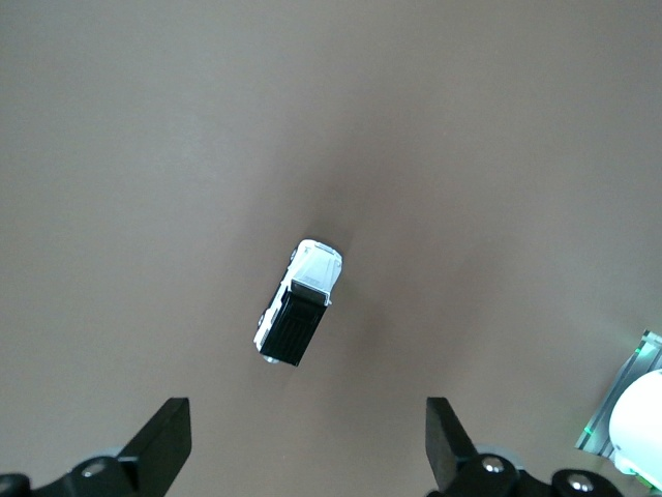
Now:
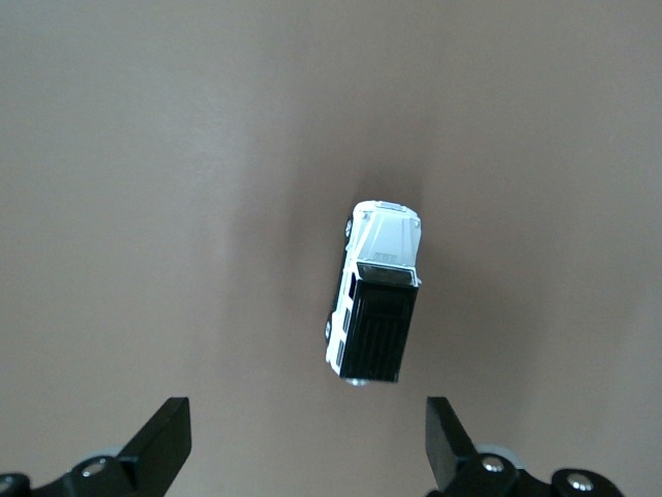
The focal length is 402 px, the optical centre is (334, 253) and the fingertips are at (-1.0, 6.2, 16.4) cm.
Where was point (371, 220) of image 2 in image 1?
[309, 254]
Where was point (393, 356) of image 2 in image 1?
[299, 348]
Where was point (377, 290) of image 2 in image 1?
[300, 301]
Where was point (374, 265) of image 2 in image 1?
[303, 284]
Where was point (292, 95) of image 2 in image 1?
[278, 156]
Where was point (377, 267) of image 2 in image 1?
[304, 286]
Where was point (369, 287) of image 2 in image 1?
[295, 298]
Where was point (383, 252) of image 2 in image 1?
[311, 277]
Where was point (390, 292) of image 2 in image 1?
[308, 305]
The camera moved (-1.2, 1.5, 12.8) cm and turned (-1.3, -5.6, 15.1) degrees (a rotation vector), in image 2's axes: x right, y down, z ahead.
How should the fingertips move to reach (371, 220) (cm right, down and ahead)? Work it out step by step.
Same point in image 1: (309, 254)
Lens distortion: small
With the camera's turn undone = (309, 254) rotated by (1.3, 5.6, -15.1) degrees = (348, 246)
Parallax in y = 246 - 220 = 26 px
Pixels from centre = 246 - 253 = -7 px
Depth = (focal length × move down - pixels from centre × move ahead) / parallax = (402 × 1.5 - (-7) × 12.8) / 26 = (603 - (-89.6)) / 26 = 692.6 / 26 = 26.6 cm
Right of the camera = (x - centre x) × depth / focal length = (371 - 334) × 26.6 / 402 = 2.4 cm
Down from the camera = (y - centre y) × depth / focal length = (220 - 253) × 26.6 / 402 = -2.2 cm
Offset = (right, down, depth) - fingertips = (2.4, -2.2, 26.6) - (-1.0, 6.2, 16.4) = (3.4, -8.4, 10.2) cm
Would the fingertips close on that exact spot? no
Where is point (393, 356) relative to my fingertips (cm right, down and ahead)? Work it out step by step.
Same point in image 1: (299, 348)
Lens distortion: small
With the camera's turn undone = (299, 348) rotated by (1.3, 5.6, -15.1) degrees = (363, 339)
Parallax in x = 363 - 393 = -30 px
Pixels from centre = 363 - 334 = 29 px
Depth = (focal length × move right - pixels from centre × move ahead) / parallax = (402 × (-1.2) - 29 × 12.8) / (-30) = (-482.4 - 371.2) / (-30) = -853.6 / (-30) = 28.5 cm
Right of the camera = (x - centre x) × depth / focal length = (393 - 334) × 28.5 / 402 = 4.2 cm
Down from the camera = (y - centre y) × depth / focal length = (356 - 253) × 28.5 / 402 = 7.3 cm
Offset = (right, down, depth) - fingertips = (4.2, 7.3, 28.5) - (-1.0, 6.2, 16.4) = (5.2, 1.1, 12.1) cm
Would the fingertips close on that exact spot? no
